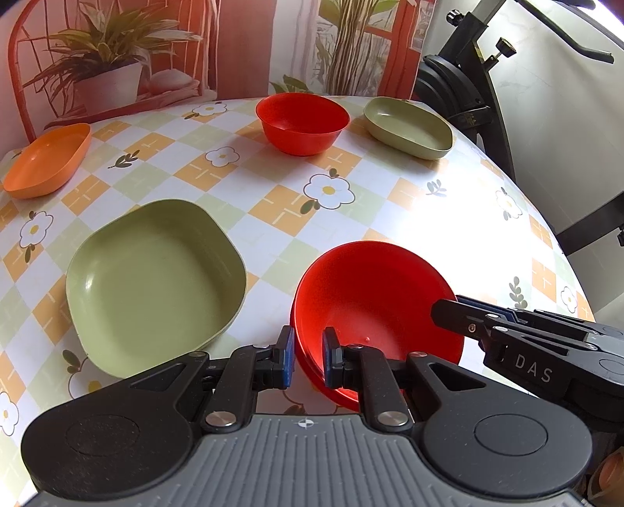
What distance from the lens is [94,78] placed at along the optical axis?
0.322m

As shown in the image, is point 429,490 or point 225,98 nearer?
point 429,490

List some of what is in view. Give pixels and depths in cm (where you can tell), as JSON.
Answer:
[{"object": "black exercise machine", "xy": [468, 78], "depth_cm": 55.0}, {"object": "red bowl", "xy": [374, 296], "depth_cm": 20.1}, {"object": "flower-patterned table", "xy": [273, 218], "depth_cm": 26.6}, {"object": "orange oval dish", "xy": [45, 160]}]

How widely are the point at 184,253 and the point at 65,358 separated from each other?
13.8cm

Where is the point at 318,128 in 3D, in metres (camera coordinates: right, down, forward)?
(0.012, -0.168, 0.343)

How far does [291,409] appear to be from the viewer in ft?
0.591

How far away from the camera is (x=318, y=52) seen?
47.8 cm

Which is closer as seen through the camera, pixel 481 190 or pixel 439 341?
pixel 439 341

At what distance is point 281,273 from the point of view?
0.236 metres

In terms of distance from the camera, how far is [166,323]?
0.190 meters

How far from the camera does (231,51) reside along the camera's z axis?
1.370 feet

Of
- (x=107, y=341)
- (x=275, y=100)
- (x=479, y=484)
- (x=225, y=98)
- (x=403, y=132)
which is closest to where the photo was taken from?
(x=479, y=484)

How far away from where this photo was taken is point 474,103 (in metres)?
0.558

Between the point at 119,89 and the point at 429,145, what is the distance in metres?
0.531

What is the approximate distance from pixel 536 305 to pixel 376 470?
1.071 feet

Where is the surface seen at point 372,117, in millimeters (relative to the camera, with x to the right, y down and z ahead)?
(94, -215, 392)

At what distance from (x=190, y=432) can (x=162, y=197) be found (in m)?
0.263

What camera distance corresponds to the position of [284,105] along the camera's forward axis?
33.2 centimetres
